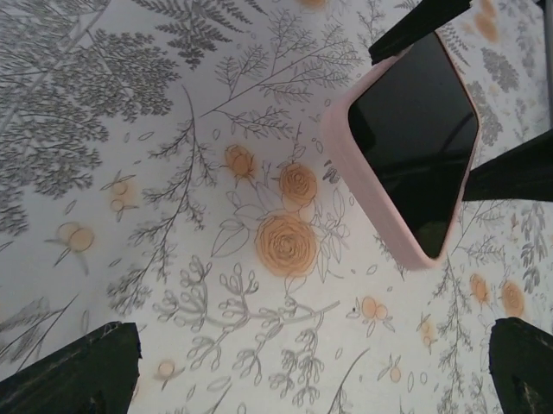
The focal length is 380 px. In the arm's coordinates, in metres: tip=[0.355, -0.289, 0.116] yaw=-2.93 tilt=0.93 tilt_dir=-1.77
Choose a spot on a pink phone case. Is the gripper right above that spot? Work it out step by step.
Pink phone case: at (347, 157)
Spot straight below the gripper: (213, 349)
Error right in the image ≈ 0.016 m
Error up in the image ≈ 0.059 m
Image right, in the arm's axes = (cos(yaw), sin(yaw)) = (cos(-2.93), sin(-2.93)) = (-0.978, -0.210)
Image up, in the arm's axes = (-sin(yaw), cos(yaw)) = (0.210, -0.978)
Move = error right × image right + error up × image up = 0.016 × (-0.978, -0.210) + 0.059 × (0.210, -0.978) = (-0.003, -0.061) m
New position = tip + move = (0.355, -0.289) + (-0.003, -0.061) = (0.352, -0.350) m
Distance to move = √((-0.003)² + (-0.061)²) = 0.061 m
Lined up (within 0.02 m)? 0.061 ≥ 0.02, so no
